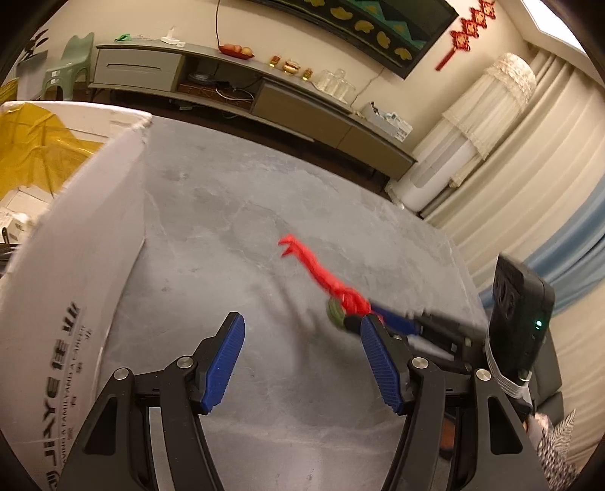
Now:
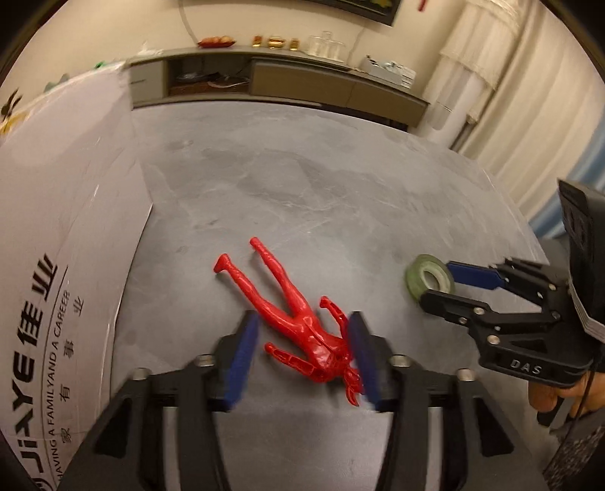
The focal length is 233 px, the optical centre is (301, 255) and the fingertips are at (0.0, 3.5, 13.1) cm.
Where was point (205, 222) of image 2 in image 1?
[188, 268]
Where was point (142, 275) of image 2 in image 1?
[130, 304]
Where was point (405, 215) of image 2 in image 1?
[356, 288]
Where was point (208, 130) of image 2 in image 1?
[203, 166]
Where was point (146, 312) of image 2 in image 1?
[132, 337]
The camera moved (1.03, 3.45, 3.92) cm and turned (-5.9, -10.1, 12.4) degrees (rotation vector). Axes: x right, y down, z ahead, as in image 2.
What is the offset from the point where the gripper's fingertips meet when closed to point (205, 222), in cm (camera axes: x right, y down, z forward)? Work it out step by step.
Match in image 1: (188, 268)
Lens distortion: too large to triangulate
Depth by eye ≈ 16.7 cm
Right of the camera ≈ -7.4 cm
Down from the camera ≈ -2.5 cm
Offset = (right, down, depth) − fingertips = (-7.4, -2.5, 16.7) − (0.0, 3.5, 13.1) = (-7.4, -6.0, 3.6) cm
Between the fingers? no
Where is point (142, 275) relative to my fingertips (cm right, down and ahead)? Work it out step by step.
Match in image 1: (130, 304)
Lens distortion: too large to triangulate
Depth by eye ≈ 13.1 cm
Right of the camera ≈ -10.8 cm
Down from the camera ≈ 1.4 cm
Offset = (right, down, depth) − fingertips = (-10.8, 1.4, 13.1) − (0.0, 3.5, 13.1) = (-10.8, -2.1, 0.0) cm
Between the fingers? no
